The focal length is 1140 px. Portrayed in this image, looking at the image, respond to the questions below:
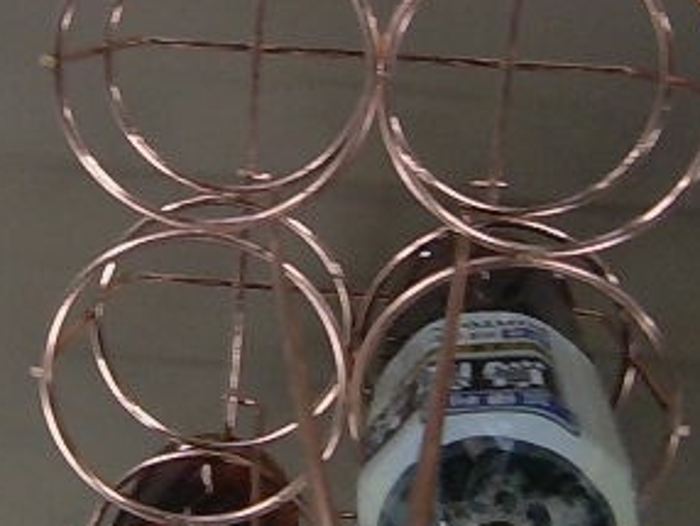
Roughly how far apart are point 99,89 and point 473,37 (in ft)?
0.552

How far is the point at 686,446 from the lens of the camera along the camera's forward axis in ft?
1.647

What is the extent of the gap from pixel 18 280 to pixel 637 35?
0.294 meters

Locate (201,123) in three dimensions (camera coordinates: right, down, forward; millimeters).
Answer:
(-66, -63, 505)

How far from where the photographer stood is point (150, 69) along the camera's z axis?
1.657 feet

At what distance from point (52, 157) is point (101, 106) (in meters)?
0.033

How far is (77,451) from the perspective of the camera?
51.2cm

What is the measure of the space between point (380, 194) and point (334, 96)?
0.048 meters

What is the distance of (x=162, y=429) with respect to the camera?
0.502 meters

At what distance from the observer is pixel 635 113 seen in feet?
1.614

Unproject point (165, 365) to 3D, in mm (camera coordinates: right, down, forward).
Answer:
(-84, 47, 516)

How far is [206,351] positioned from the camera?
1.688 ft

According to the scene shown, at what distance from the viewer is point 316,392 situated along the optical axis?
1.680 ft

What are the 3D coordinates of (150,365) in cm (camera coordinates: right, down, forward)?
(-9.1, 4.7, 51.7)

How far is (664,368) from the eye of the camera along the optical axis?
49.8cm

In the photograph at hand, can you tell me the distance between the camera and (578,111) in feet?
1.618

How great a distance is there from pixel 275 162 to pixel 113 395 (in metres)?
0.131

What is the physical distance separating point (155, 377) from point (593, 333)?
19.3 centimetres
